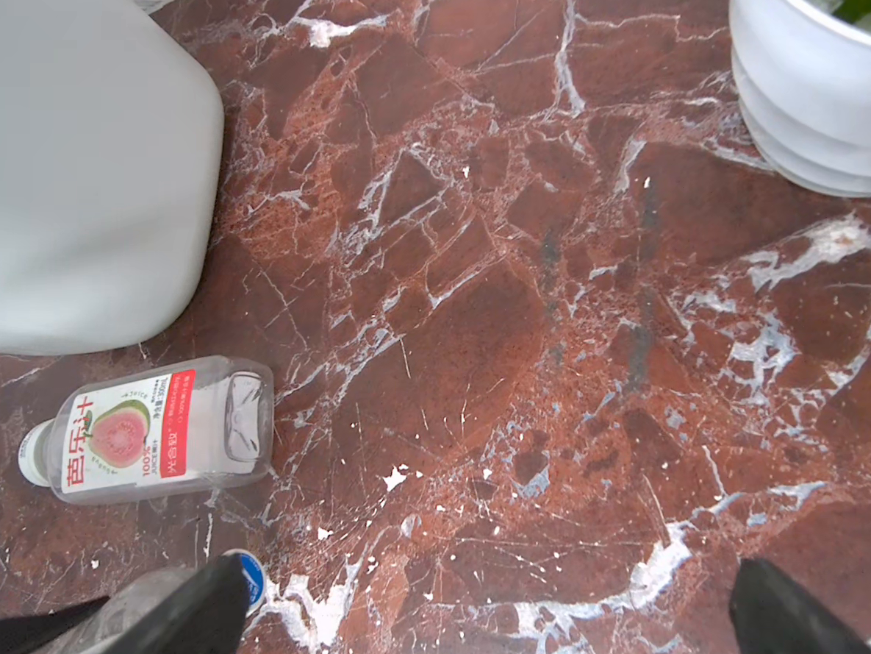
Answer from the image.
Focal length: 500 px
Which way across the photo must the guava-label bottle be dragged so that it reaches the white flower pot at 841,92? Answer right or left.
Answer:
Right.
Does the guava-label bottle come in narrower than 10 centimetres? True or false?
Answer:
True.
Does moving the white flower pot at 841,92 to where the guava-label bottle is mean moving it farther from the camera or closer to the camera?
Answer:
Farther.
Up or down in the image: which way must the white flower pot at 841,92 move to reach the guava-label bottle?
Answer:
Down.
